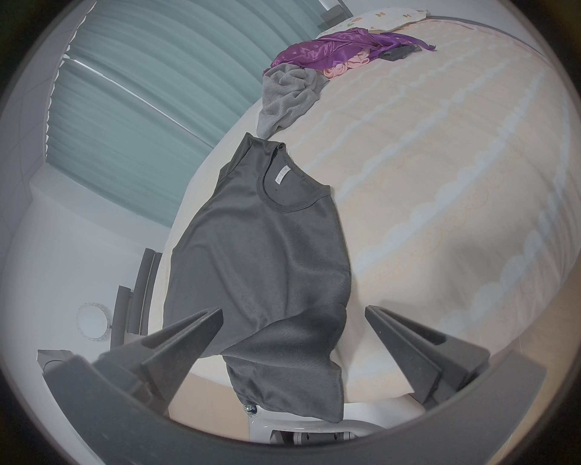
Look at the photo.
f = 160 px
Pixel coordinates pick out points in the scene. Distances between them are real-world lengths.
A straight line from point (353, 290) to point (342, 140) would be 190 millimeters long.
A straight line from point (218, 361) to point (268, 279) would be 161 millimeters long.
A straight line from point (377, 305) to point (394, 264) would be 33 millimeters long.
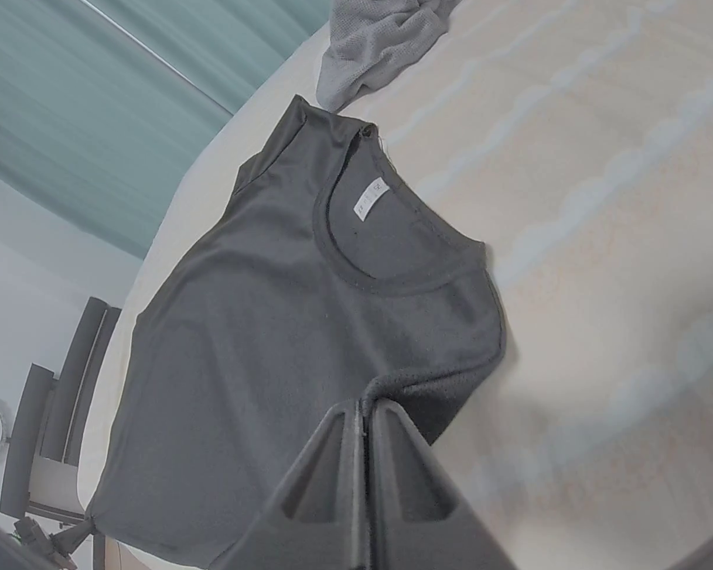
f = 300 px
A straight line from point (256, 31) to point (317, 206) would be 1460 millimeters long.
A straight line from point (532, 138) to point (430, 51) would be 198 millimeters long.
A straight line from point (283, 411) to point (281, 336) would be 52 millimeters long.
